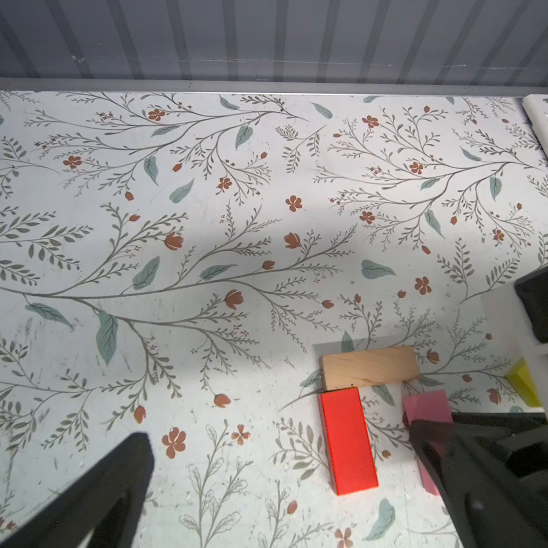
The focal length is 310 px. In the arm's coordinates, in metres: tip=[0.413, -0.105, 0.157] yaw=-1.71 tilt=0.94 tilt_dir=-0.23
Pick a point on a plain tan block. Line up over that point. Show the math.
Plain tan block: at (365, 368)
Spot straight below the gripper: (271, 441)
Gap right in the picture ≈ 0.068 m
Gap up in the picture ≈ 0.047 m
Picture right, in the arm's axes = (cos(yaw), sin(yaw)) = (cos(-1.71), sin(-1.71)) = (-0.139, -0.990)
Picture up, in the arm's axes = (-sin(yaw), cos(yaw)) = (0.990, -0.139)
Move = gap right × picture right + gap up × picture up = 0.068 × (-0.139, -0.990) + 0.047 × (0.990, -0.139) = (0.037, -0.074) m
New position = tip + move = (0.413, -0.105) + (0.037, -0.074) = (0.450, -0.179) m
Distance to move = √(0.037² + (-0.074)²) = 0.083 m
Lined up before the move (within 0.02 m)? 0.083 ≥ 0.02, so no
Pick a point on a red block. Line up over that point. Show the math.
Red block: at (349, 450)
Spot straight below the gripper: (271, 441)
Gap right in the picture ≈ 0.052 m
Gap up in the picture ≈ -0.005 m
Picture right, in the arm's axes = (cos(yaw), sin(yaw)) = (cos(-1.71), sin(-1.71)) = (-0.139, -0.990)
Picture up, in the arm's axes = (-sin(yaw), cos(yaw)) = (0.990, -0.139)
Move = gap right × picture right + gap up × picture up = 0.052 × (-0.139, -0.990) + (-0.005) × (0.990, -0.139) = (-0.012, -0.051) m
New position = tip + move = (0.413, -0.105) + (-0.012, -0.051) = (0.401, -0.156) m
Distance to move = √((-0.012)² + (-0.051)²) = 0.052 m
Lined up before the move (within 0.02 m)? 0.052 ≥ 0.02, so no
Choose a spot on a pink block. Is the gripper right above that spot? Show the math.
Pink block: at (425, 406)
Spot straight below the gripper: (271, 441)
Gap right in the picture ≈ 0.108 m
Gap up in the picture ≈ 0.021 m
Picture right, in the arm's axes = (cos(yaw), sin(yaw)) = (cos(-1.71), sin(-1.71)) = (-0.139, -0.990)
Picture up, in the arm's axes = (-sin(yaw), cos(yaw)) = (0.990, -0.139)
Move = gap right × picture right + gap up × picture up = 0.108 × (-0.139, -0.990) + 0.021 × (0.990, -0.139) = (0.006, -0.110) m
New position = tip + move = (0.413, -0.105) + (0.006, -0.110) = (0.419, -0.215) m
Distance to move = √(0.006² + (-0.110)²) = 0.110 m
Lined up (within 0.02 m)? 0.110 ≥ 0.02, so no
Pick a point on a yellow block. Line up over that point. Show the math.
Yellow block: at (520, 379)
Spot straight below the gripper: (271, 441)
Gap right in the picture ≈ 0.200 m
Gap up in the picture ≈ 0.041 m
Picture right, in the arm's axes = (cos(yaw), sin(yaw)) = (cos(-1.71), sin(-1.71)) = (-0.139, -0.990)
Picture up, in the arm's axes = (-sin(yaw), cos(yaw)) = (0.990, -0.139)
Move = gap right × picture right + gap up × picture up = 0.200 × (-0.139, -0.990) + 0.041 × (0.990, -0.139) = (0.013, -0.204) m
New position = tip + move = (0.413, -0.105) + (0.013, -0.204) = (0.426, -0.309) m
Distance to move = √(0.013² + (-0.204)²) = 0.204 m
Lined up before the move (within 0.02 m)? 0.204 ≥ 0.02, so no
